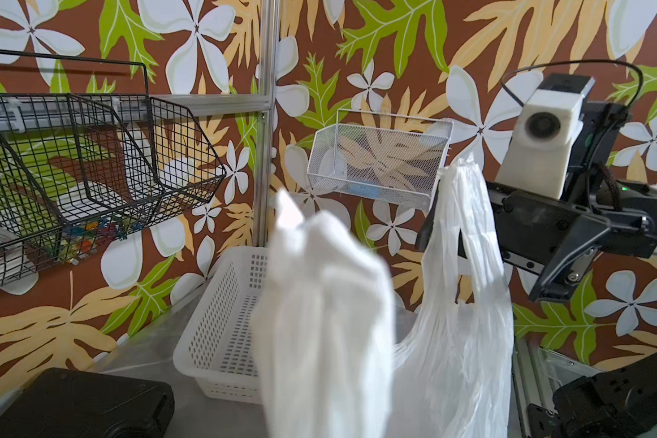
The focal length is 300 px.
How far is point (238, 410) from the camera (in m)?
0.496
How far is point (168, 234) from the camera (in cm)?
61.9
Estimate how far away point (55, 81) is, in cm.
37.0
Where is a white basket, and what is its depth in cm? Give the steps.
Position in the image: (212, 356)
Edge pixels: (216, 397), (222, 256)
Size in the image = √((222 - 216)² + (397 - 256)²) = 141 px
Actual size ≈ 26.9 cm
Depth = focal length × actual size / size in the image = 300 × 26.9 / 141 = 57.2 cm
